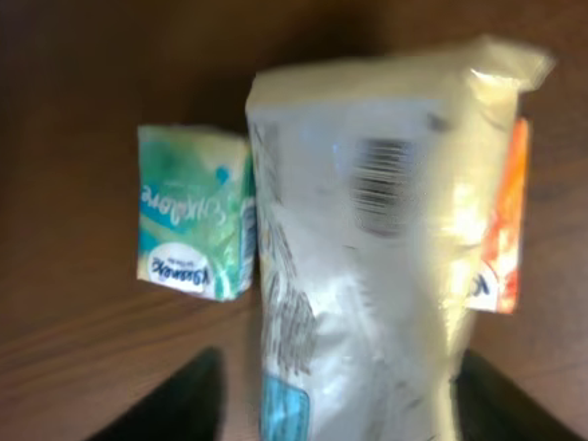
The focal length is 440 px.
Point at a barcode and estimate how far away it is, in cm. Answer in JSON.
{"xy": [382, 172], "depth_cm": 13.4}
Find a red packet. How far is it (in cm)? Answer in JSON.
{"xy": [497, 280], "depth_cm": 16.4}
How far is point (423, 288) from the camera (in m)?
0.134
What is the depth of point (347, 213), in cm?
14.0
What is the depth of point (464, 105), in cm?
12.2
